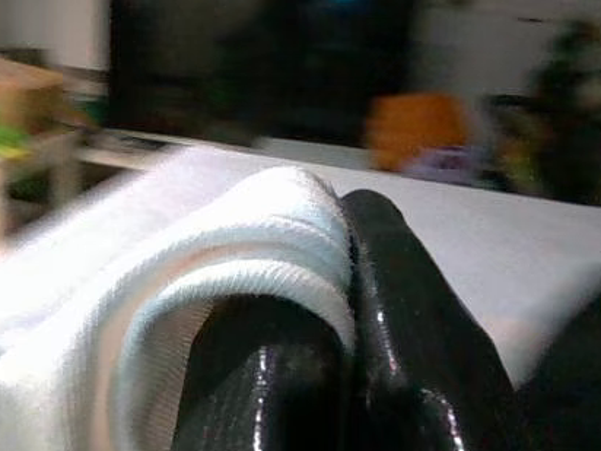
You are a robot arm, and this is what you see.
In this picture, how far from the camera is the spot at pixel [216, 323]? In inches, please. 2.4 in
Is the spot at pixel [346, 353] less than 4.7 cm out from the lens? Nope
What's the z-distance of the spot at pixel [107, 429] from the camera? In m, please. 0.068 m
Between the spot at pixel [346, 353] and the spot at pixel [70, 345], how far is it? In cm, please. 3.2 cm
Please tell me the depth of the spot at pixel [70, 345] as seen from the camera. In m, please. 0.067 m
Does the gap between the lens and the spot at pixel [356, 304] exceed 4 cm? Yep
